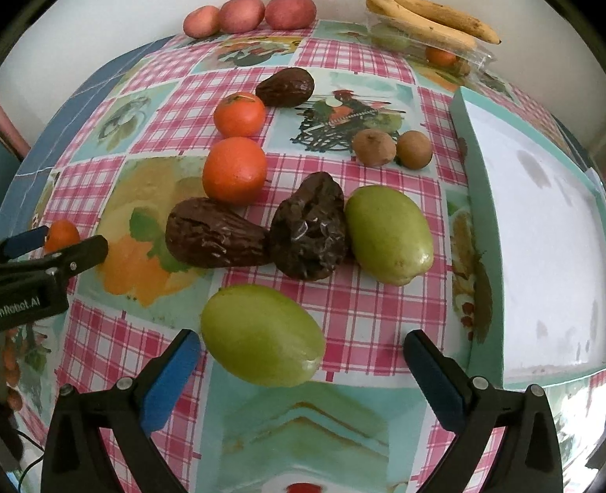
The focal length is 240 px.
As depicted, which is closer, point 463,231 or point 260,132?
point 463,231

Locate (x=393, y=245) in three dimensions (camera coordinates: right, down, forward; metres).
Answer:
(0.037, -0.001, 0.094)

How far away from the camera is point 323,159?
149 millimetres

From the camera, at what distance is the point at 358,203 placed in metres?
0.107

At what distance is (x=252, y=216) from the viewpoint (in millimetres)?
134

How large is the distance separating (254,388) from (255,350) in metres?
0.038

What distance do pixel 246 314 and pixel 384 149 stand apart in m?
0.117

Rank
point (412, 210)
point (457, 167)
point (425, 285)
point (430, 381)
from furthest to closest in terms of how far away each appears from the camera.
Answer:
1. point (457, 167)
2. point (425, 285)
3. point (412, 210)
4. point (430, 381)

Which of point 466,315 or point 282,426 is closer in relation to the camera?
point 282,426

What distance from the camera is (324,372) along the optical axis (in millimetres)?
103

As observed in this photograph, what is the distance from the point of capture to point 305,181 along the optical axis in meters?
0.116

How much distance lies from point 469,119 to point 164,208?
0.732ft

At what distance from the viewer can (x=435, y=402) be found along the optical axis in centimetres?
6.7

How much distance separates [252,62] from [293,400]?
298 mm

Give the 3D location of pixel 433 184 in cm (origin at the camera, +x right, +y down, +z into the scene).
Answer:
(8.9, -4.3, 14.3)

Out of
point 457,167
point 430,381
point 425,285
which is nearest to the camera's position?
point 430,381

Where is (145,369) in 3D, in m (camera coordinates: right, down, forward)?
(-0.058, 0.044, 0.066)

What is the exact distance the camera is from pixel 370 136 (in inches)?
5.12

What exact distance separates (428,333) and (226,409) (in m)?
0.111

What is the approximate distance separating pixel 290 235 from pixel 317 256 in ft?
0.043

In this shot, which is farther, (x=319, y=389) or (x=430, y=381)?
(x=319, y=389)

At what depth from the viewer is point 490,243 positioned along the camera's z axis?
102mm

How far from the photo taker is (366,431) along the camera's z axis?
0.296 feet
